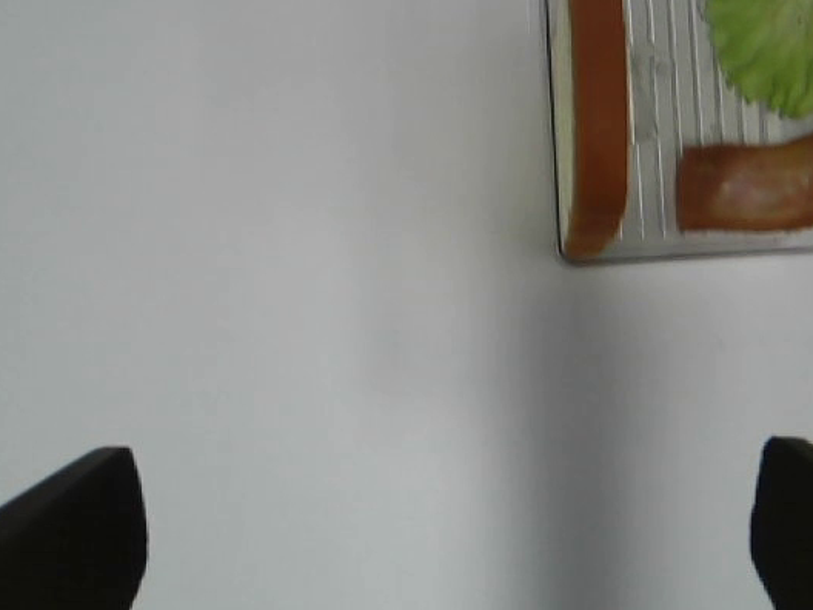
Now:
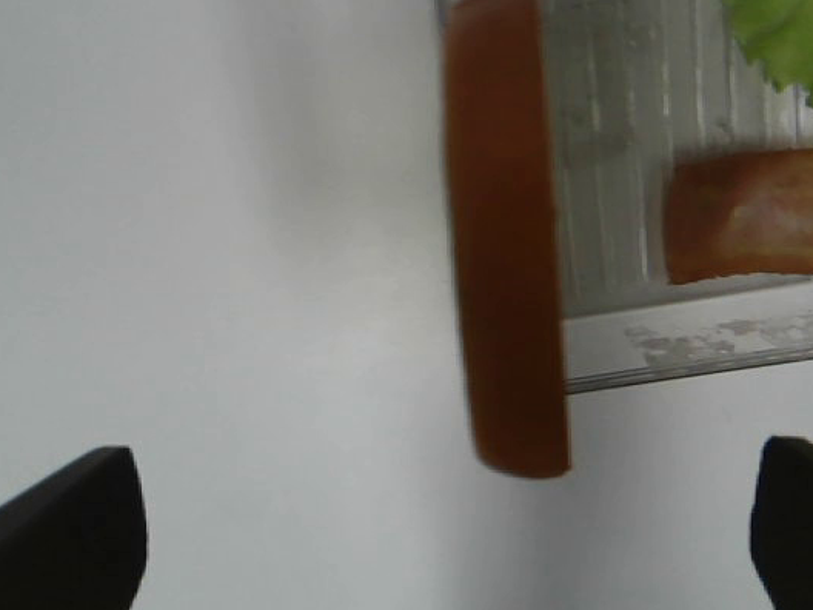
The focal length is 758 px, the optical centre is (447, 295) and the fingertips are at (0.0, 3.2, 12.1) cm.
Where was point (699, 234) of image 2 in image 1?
[700, 198]
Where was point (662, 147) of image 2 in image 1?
[675, 140]
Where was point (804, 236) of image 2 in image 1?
[770, 204]
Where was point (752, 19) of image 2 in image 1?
[731, 58]
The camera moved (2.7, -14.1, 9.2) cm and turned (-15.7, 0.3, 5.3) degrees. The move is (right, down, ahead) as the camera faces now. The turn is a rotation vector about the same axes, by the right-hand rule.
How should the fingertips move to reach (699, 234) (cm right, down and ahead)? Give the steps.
Same point in image 1: (700, 198)
Lens distortion: small
Corrected for the turn = (700, 198) rotated by (15.7, -0.3, -5.3) degrees = (695, -52)
Shift in y = -52 - 234 = -286 px
Pixels from centre = -52 - 295 = -347 px
Depth = (focal length * move down - pixels from centre * move ahead) / shift = (758 * (-14.1) - (-347) * 9.2) / (-286) = (-10687.8 - (-3192.4)) / (-286) = -7495.4 / (-286) = 26.2 cm
Right of the camera = (x - centre x) * depth / focal length = (699 - 447) * 26.2 / 758 = 8.7 cm
Down from the camera = (y - centre y) * depth / focal length = (234 - 295) * 26.2 / 758 = -2.1 cm
From the fingertips = (right, down, depth) - fingertips = (8.7, -2.1, 26.2) - (0.0, 3.2, 12.1) = (8.7, -5.3, 14.1) cm
If I closed now, would that point be between the fingertips? no
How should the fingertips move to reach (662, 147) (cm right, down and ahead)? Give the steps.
Same point in image 1: (675, 140)
Lens distortion: small
Corrected for the turn = (675, 140) rotated by (15.7, -0.3, -5.3) degrees = (667, -118)
Shift in y = -118 - 147 = -265 px
Pixels from centre = -118 - 295 = -413 px
Depth = (focal length * move down - pixels from centre * move ahead) / shift = (758 * (-14.1) - (-413) * 9.2) / (-265) = (-10687.8 - (-3799.6)) / (-265) = -6888.2 / (-265) = 26.0 cm
Right of the camera = (x - centre x) * depth / focal length = (662 - 447) * 26.0 / 758 = 7.4 cm
Down from the camera = (y - centre y) * depth / focal length = (147 - 295) * 26.0 / 758 = -5.1 cm
From the fingertips = (right, down, depth) - fingertips = (7.4, -5.1, 26.0) - (0.0, 3.2, 12.1) = (7.4, -8.3, 13.9) cm
If I closed now, would that point be between the fingertips? no
